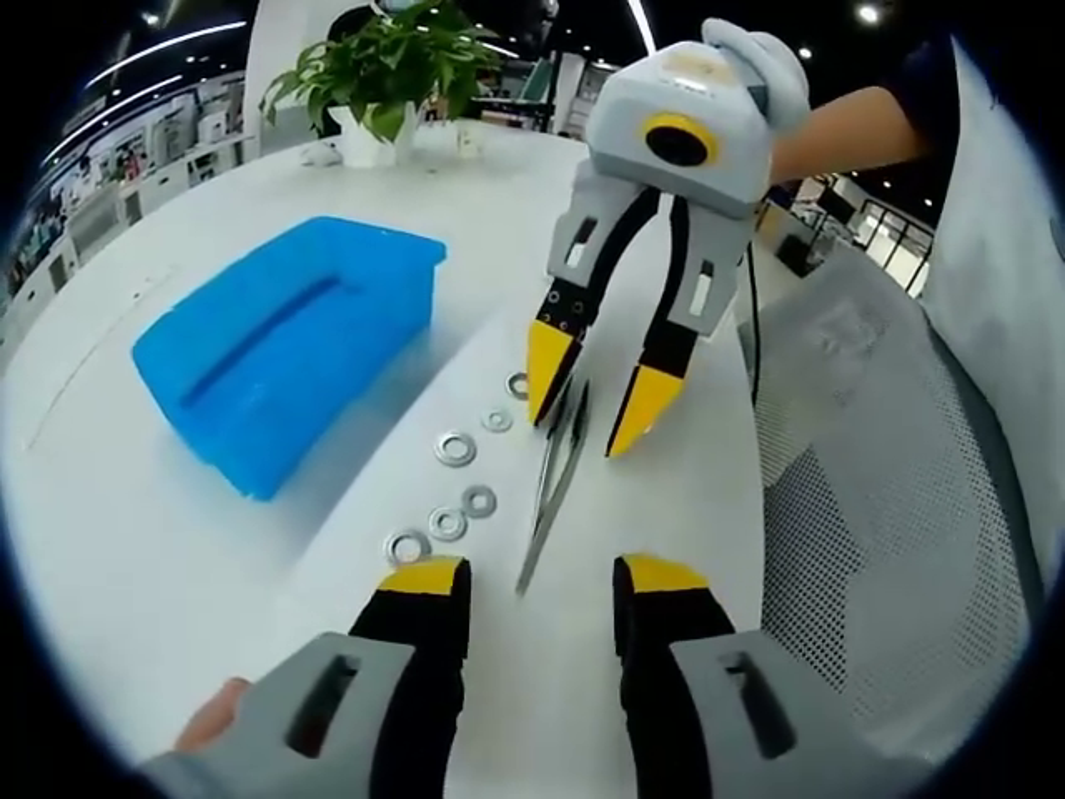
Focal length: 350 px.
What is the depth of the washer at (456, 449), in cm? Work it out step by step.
True size ≈ 2.0 cm
Edge pixels: (435, 449), (476, 449)
Size in the image = 476 − 435 = 41 px
Depth = focal length × true size ÷ size in the image = 350 × 2.0 ÷ 41 = 17.1 cm
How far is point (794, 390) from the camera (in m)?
0.237
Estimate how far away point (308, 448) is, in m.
0.143
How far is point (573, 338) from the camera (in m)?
0.157
